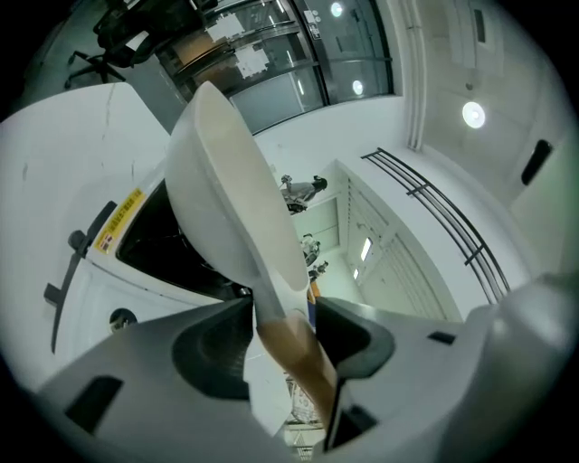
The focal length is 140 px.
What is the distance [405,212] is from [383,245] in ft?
3.357

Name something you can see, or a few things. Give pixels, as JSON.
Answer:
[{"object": "handle", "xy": [298, 356]}, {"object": "stove", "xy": [100, 280]}, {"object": "pan", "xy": [226, 189]}]

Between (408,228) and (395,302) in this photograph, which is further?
(395,302)

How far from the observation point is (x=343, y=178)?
10.633 feet

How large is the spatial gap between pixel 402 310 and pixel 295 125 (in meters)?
4.729

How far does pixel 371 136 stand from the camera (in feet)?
8.095

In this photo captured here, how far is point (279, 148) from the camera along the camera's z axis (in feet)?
7.996

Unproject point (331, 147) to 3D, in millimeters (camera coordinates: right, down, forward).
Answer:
(937, -1788, 2592)

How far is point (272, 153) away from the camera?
2.471 m

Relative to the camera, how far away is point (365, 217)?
3090 mm

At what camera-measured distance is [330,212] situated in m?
4.305

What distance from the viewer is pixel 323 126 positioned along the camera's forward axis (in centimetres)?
223.7

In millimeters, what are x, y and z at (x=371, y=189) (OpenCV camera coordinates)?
(1423, -709, 2063)

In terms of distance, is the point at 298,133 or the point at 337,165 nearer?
the point at 298,133

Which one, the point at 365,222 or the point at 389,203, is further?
the point at 365,222

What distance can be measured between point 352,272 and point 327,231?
2.477 meters

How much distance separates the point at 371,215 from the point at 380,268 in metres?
1.501

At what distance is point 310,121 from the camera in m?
2.150
